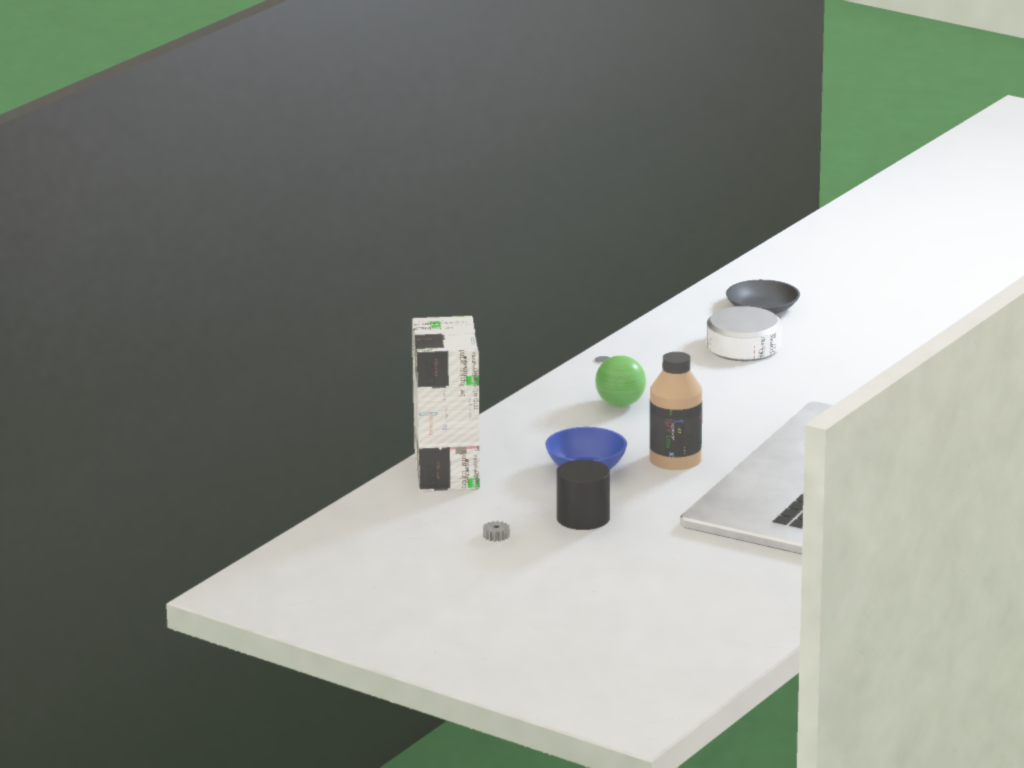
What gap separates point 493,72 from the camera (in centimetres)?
457.7

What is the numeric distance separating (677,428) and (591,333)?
0.904m

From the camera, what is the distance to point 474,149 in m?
4.581

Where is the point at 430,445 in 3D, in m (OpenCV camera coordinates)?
(-0.085, 0.064, 3.970)

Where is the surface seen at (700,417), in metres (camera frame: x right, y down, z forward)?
(0.200, 0.036, 4.027)

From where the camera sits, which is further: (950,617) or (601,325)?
(601,325)

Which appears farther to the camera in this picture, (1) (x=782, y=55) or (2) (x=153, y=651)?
(1) (x=782, y=55)

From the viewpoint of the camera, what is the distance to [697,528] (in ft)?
12.786

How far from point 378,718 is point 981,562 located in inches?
52.03

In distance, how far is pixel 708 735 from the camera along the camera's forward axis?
3.551m

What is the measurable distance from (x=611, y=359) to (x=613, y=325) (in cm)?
78.6

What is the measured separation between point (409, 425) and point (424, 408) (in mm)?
648

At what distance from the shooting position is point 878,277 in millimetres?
4517

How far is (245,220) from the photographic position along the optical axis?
4.226 m

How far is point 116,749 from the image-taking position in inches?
167.30

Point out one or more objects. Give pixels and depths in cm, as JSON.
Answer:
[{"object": "can", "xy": [743, 333], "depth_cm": 428.0}, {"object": "box", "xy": [446, 403], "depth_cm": 395.2}]

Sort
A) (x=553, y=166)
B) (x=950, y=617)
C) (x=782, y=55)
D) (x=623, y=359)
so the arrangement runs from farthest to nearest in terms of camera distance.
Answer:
(x=782, y=55), (x=553, y=166), (x=623, y=359), (x=950, y=617)

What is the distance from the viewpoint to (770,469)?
400.6cm
